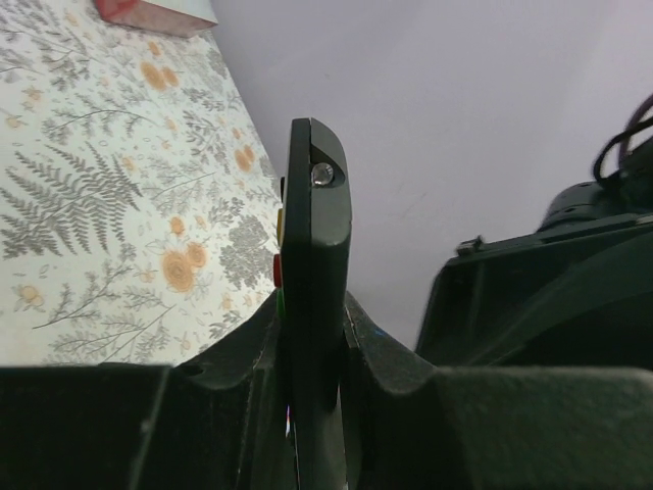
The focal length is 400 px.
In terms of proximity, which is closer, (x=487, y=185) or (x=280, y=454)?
(x=280, y=454)

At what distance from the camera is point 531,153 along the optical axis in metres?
0.67

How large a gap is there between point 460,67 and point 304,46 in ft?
0.92

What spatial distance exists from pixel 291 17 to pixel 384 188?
1.163ft

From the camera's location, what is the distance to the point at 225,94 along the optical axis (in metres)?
0.68

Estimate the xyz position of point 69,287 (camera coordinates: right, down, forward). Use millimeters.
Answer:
(-190, 29, 302)

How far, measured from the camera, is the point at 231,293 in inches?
19.15

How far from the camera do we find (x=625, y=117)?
24.57 inches

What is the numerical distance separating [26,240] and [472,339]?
0.30 m

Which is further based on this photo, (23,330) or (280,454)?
(23,330)

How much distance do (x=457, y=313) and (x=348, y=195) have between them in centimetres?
13.1

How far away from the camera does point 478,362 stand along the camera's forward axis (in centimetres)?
15.4

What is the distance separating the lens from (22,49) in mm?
342

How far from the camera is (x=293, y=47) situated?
0.74m

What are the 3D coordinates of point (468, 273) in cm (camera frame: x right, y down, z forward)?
(7.4, 1.2, 19.8)

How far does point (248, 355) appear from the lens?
84 millimetres

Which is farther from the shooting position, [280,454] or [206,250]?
[206,250]

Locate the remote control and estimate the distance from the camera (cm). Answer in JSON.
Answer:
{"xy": [314, 204], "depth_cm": 7.6}
